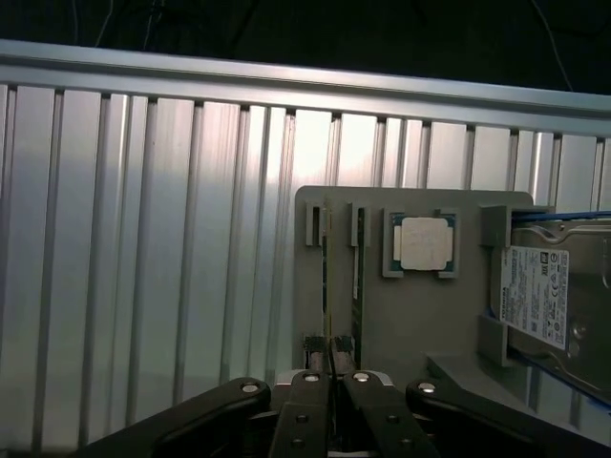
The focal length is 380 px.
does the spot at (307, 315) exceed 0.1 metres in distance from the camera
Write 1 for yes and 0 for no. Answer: 1
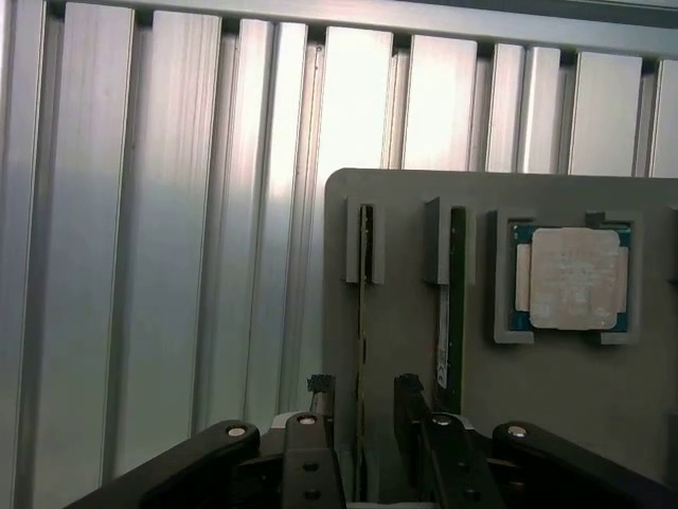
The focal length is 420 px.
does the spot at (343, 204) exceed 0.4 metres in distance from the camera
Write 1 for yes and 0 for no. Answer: 0
